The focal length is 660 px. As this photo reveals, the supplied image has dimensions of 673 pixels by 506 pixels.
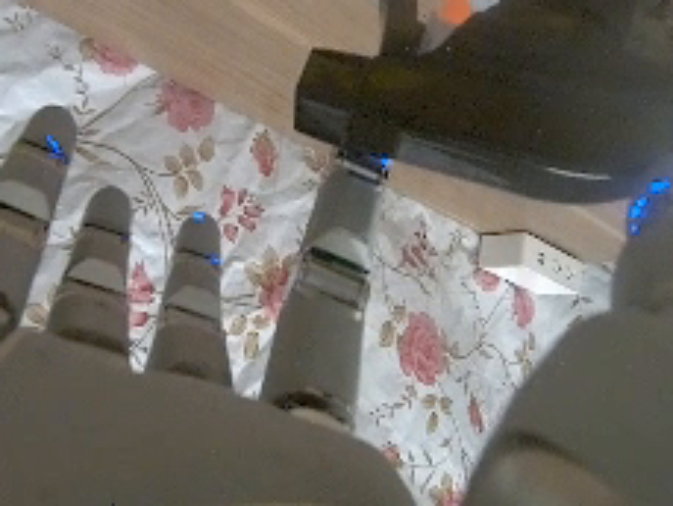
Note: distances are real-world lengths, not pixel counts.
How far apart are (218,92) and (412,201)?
290 mm

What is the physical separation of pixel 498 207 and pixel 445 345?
0.539 feet

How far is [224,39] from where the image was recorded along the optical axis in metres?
0.545

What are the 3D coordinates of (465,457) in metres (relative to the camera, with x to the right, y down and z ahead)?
(0.144, 0.216, 0.786)

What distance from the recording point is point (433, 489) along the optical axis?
2.441 feet

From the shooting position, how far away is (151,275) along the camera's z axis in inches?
23.32

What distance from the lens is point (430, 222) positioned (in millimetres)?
843

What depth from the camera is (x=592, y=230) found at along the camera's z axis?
827 mm

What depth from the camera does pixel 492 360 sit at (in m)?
0.869

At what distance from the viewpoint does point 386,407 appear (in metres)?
0.716

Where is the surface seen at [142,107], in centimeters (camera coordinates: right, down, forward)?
(-18.8, -13.0, 61.2)

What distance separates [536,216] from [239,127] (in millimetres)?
370

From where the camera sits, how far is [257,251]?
664 mm

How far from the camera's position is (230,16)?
1.669ft

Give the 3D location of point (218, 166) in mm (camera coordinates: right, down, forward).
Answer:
(-121, -81, 652)
